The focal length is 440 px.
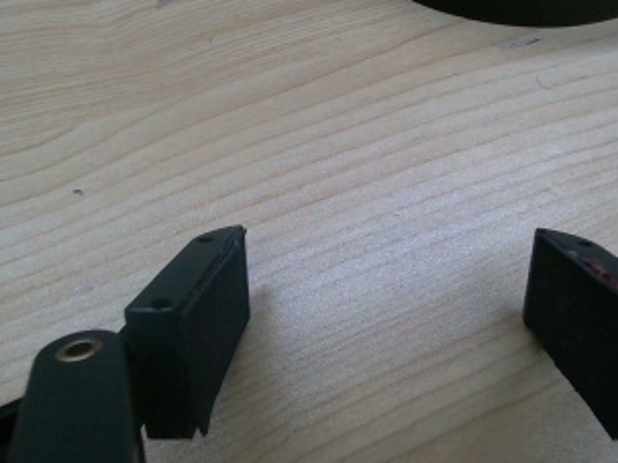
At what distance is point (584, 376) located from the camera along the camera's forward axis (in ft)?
0.23

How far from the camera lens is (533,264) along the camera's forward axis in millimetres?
86

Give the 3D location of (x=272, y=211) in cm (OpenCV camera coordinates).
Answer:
(-1.0, -0.6, 12.6)

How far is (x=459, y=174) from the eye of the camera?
127 millimetres

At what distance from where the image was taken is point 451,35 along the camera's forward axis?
15.6cm

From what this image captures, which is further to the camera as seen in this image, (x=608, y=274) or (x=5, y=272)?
(x=5, y=272)

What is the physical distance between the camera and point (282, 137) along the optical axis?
0.14m

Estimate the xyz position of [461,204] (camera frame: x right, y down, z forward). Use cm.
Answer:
(4.3, -0.8, 12.3)

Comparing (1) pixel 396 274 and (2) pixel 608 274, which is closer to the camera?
(2) pixel 608 274

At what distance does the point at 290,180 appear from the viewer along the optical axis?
0.426 ft

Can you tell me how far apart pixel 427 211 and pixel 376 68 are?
5.8 centimetres

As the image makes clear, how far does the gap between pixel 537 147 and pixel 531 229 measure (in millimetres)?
29

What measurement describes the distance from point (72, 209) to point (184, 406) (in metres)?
0.09

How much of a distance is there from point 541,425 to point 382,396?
36 millimetres

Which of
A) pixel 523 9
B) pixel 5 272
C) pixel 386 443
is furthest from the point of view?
pixel 523 9

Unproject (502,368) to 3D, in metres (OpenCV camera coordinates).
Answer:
(0.046, 0.032, 0.101)

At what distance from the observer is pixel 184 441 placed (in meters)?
0.10

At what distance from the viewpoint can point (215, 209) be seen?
0.416 feet

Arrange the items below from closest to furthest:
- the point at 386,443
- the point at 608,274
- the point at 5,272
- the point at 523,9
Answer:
1. the point at 608,274
2. the point at 386,443
3. the point at 5,272
4. the point at 523,9

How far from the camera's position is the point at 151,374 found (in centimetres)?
6.7

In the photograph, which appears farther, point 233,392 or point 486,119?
point 486,119

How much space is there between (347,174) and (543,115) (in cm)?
6.7

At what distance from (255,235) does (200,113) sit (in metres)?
0.05
